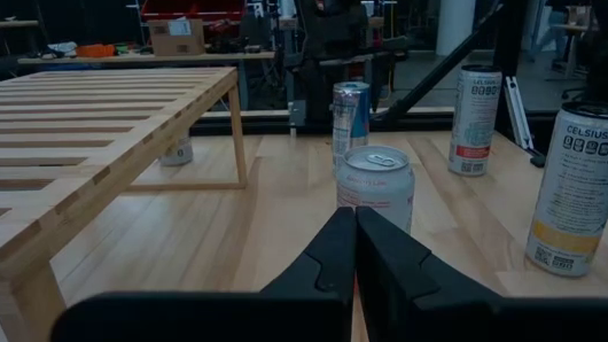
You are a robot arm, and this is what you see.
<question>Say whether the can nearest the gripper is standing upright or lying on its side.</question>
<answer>The can nearest the gripper is standing upright.</answer>
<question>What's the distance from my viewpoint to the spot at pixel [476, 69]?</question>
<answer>Depth: 0.49 m.</answer>
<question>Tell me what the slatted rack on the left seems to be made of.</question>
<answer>The slatted rack seems to be made of light-colored wood.</answer>
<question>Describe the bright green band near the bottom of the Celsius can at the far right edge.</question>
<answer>The band near the bottom of that can is yellow-orange, not bright green.</answer>
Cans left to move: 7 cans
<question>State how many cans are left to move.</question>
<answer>7 cans</answer>
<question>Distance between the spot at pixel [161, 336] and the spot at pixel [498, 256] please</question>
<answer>0.41 m</answer>
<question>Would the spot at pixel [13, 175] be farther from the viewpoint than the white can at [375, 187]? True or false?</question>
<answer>false</answer>
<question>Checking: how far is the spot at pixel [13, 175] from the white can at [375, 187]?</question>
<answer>Roughly 0.22 m.</answer>
